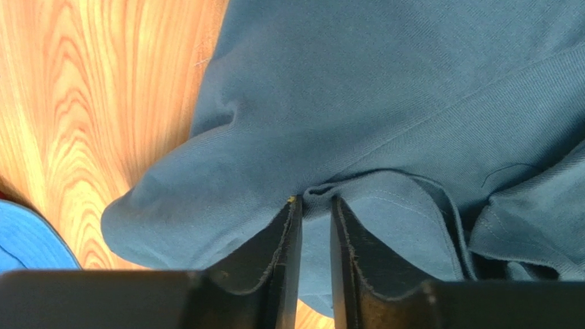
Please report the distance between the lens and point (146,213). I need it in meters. Depth: 0.191 m.
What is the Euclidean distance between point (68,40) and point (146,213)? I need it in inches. ~3.6 in
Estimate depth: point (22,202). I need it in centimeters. It's 29.3 cm away.
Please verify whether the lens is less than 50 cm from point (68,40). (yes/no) yes
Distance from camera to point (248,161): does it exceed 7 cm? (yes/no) yes
